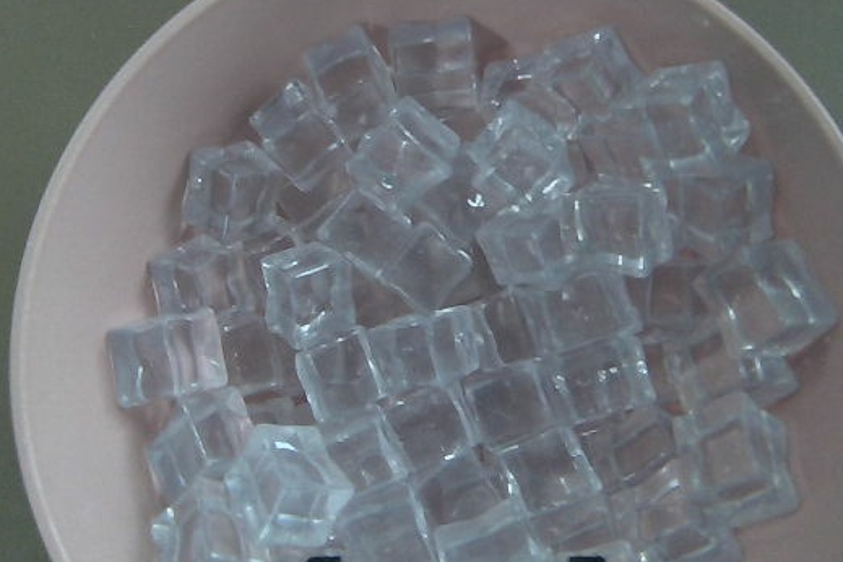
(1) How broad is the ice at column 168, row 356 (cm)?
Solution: 2.8 cm
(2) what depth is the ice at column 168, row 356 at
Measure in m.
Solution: 0.205 m
